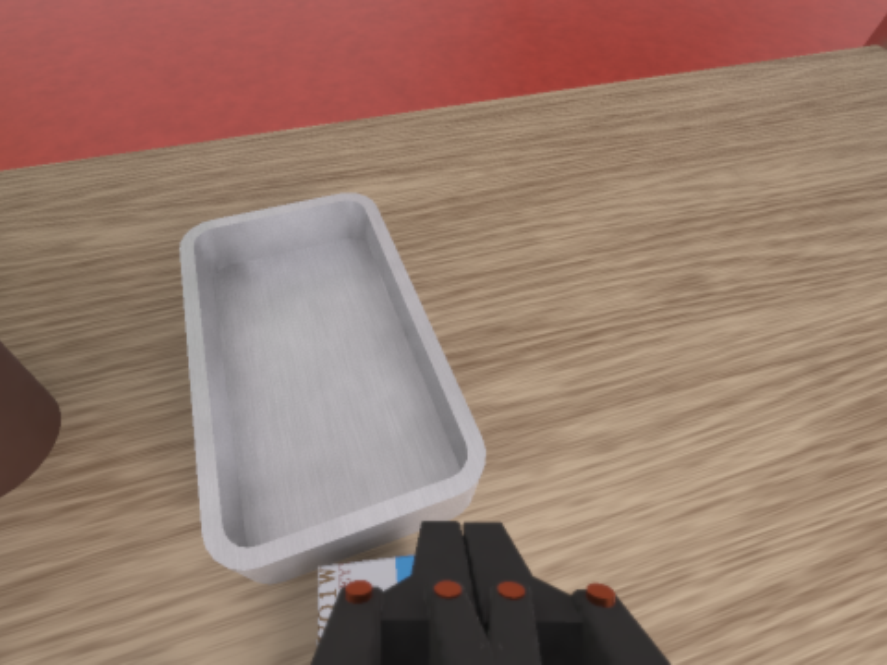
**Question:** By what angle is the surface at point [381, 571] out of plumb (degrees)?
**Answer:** 89 deg

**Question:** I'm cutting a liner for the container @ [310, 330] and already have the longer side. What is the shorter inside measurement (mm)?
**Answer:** 96mm

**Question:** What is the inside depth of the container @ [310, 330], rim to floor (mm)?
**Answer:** 30mm

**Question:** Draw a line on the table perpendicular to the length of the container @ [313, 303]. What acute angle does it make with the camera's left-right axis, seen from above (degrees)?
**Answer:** 26 deg

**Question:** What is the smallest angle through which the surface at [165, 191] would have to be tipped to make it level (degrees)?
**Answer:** 0 deg

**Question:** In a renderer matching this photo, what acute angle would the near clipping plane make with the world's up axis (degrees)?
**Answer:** 55 deg

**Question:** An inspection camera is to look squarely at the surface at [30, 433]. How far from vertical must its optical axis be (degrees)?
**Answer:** 83 deg

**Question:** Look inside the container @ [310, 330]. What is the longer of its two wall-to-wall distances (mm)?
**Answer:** 174mm

